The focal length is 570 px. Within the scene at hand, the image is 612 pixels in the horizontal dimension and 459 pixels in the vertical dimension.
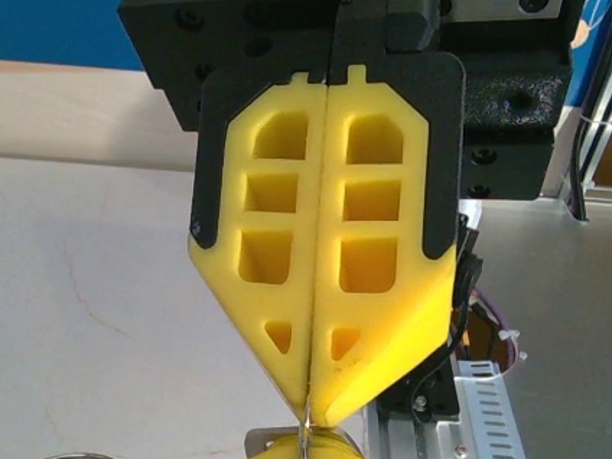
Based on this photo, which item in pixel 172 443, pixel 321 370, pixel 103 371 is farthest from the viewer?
pixel 103 371

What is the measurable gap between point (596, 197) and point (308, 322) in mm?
803

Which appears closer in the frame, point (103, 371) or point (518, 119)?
point (518, 119)

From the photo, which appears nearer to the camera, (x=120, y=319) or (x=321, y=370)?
(x=321, y=370)

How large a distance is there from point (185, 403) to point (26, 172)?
1.497ft

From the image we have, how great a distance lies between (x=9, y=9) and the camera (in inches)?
27.87

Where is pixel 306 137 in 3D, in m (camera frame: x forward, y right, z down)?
(0.109, 0.000, -0.017)

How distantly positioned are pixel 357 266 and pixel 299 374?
23 mm

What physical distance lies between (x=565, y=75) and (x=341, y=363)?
0.281 ft

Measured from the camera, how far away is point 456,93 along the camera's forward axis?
0.347 ft

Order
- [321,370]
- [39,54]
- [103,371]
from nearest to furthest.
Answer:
[321,370], [103,371], [39,54]

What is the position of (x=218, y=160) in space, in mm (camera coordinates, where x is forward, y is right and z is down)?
(112, -17, -13)

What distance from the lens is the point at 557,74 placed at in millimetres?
132

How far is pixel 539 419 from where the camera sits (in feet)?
1.580

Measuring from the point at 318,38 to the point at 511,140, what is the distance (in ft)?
0.195

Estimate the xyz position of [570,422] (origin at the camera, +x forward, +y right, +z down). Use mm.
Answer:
(481, 229, 166)

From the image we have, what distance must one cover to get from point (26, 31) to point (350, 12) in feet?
2.409

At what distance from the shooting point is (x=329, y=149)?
107mm

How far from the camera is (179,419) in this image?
45.9 cm

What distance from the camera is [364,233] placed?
10.2 centimetres

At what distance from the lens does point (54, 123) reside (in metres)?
0.788

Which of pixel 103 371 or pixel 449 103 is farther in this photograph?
pixel 103 371

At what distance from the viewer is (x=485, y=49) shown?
0.447 ft
